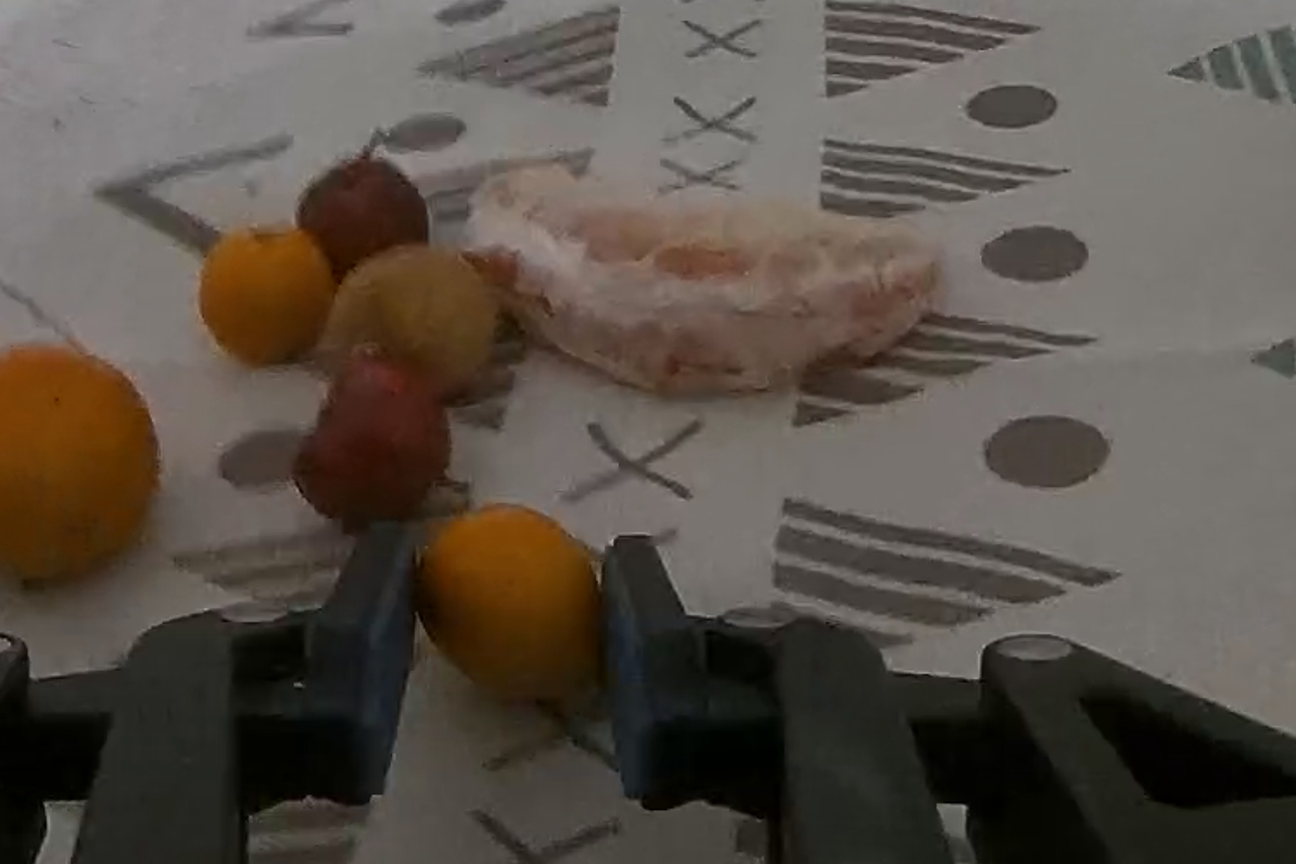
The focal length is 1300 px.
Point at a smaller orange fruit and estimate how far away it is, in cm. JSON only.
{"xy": [265, 298], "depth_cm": 23.0}
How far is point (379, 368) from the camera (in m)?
0.198
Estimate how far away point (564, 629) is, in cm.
12.4
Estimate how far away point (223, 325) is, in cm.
23.2
